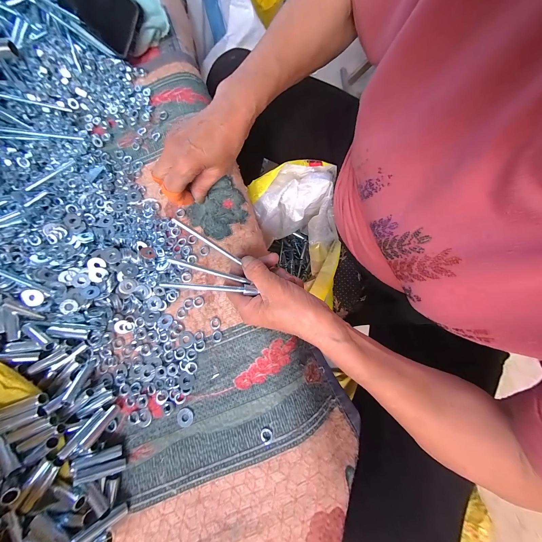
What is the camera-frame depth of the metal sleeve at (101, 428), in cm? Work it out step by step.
Opposite edges: (116, 405), (80, 450)
Actual size across the line of sight ~ 6.2 cm
Size in pixels = sqrt((116 - 80)**2 + (450 - 405)**2) = 58 px
Focal length ~ 230 px
Distance = focal length * actual size / size in pixels = 230 * 6.2 / 58 = 24.6 cm
